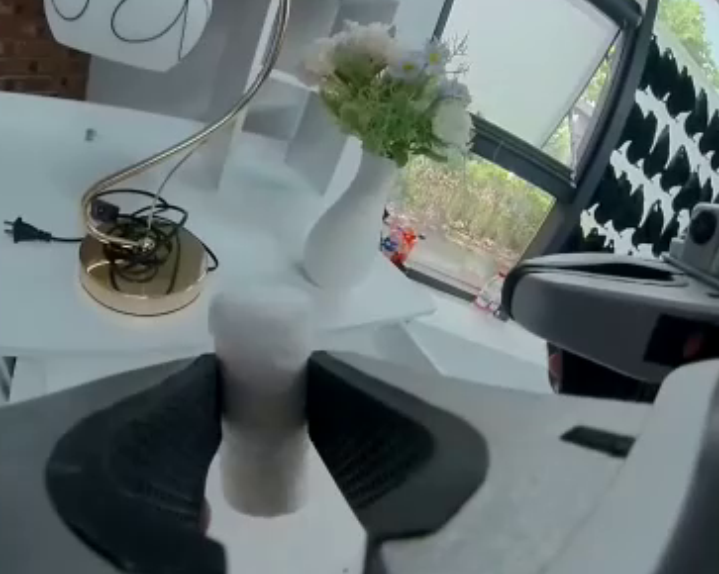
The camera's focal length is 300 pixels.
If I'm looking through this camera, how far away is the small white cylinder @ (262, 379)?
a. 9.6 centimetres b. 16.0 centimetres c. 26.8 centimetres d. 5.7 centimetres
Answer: a.
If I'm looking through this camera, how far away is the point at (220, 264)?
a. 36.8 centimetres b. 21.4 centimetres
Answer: a.
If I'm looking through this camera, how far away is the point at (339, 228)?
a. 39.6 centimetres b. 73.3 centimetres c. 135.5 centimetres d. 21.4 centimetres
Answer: a.
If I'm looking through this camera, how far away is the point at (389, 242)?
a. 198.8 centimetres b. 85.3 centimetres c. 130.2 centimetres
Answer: c.
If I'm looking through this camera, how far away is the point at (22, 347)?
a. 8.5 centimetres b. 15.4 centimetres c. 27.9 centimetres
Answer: b.
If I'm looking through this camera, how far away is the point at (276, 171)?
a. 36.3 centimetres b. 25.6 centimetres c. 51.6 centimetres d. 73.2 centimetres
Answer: d.
